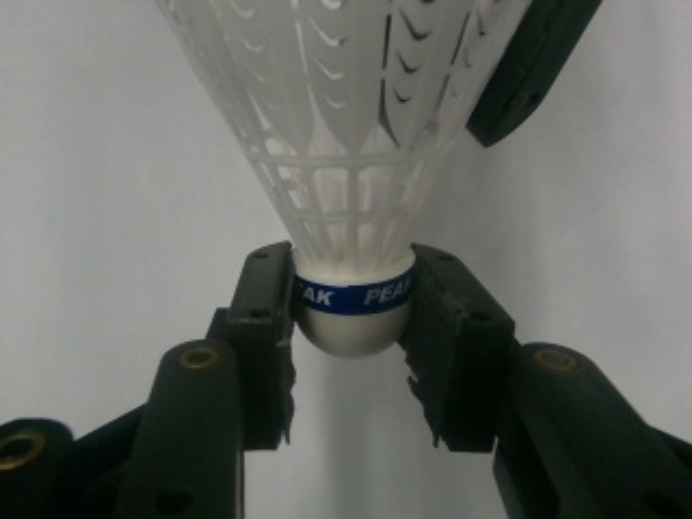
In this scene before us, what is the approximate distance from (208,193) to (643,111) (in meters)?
0.182

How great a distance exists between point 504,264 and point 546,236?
0.068 ft

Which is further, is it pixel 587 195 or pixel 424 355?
pixel 587 195

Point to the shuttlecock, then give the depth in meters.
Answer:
(353, 195), 0.070 meters

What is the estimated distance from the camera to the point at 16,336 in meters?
0.159

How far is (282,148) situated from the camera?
0.066 m

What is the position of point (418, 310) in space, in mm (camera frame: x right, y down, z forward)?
(13, 9, 87)

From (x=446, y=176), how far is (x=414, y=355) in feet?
0.384

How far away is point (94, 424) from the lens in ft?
0.525

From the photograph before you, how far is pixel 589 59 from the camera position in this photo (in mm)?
206

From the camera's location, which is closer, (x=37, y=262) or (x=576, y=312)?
(x=37, y=262)

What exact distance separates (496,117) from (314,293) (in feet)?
0.158

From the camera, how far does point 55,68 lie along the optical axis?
17.2cm

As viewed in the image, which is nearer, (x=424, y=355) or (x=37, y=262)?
(x=424, y=355)

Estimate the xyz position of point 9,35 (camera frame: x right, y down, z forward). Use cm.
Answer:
(-13.1, -8.8, 17.1)

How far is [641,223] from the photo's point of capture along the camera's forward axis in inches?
7.91

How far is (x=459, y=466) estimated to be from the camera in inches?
7.02

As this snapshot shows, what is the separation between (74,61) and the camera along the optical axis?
0.568 ft
